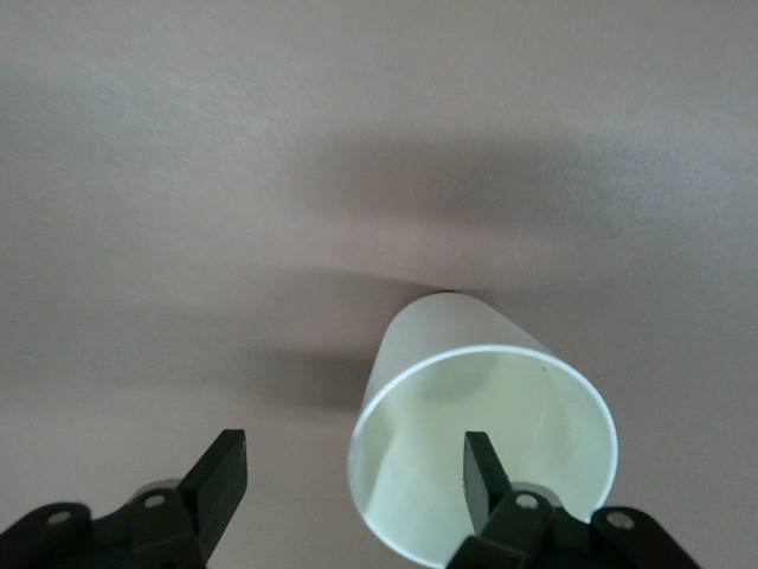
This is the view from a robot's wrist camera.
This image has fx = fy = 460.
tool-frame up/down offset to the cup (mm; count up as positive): +21
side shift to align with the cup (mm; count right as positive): +44
